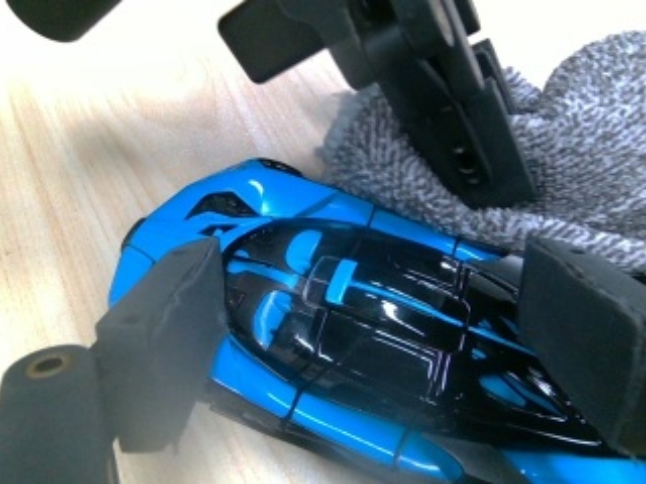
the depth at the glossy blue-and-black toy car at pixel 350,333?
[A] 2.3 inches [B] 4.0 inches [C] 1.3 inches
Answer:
B
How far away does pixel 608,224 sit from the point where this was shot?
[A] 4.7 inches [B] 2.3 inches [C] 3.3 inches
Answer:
A
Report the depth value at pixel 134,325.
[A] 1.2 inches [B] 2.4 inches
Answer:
B
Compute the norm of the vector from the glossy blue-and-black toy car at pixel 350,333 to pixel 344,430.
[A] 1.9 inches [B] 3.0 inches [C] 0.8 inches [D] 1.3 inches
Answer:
C
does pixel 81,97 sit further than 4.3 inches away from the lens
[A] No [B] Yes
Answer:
B
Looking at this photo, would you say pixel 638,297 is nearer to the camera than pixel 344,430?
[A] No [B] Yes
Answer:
B
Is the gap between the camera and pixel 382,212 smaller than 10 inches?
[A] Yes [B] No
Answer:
A
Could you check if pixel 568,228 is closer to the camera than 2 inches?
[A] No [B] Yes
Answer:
A
